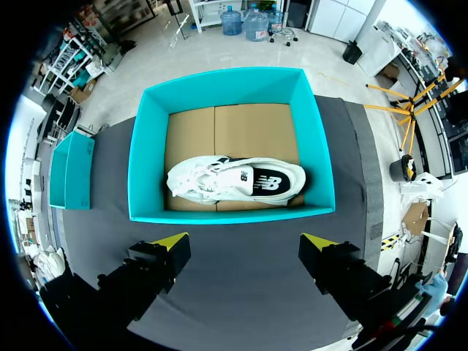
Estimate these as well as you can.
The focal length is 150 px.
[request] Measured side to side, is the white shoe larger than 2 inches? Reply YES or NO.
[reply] YES
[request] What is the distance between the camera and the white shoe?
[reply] 11.1 inches
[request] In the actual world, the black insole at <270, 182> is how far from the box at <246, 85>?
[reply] 9.1 inches
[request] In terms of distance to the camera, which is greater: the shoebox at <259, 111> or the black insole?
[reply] The shoebox
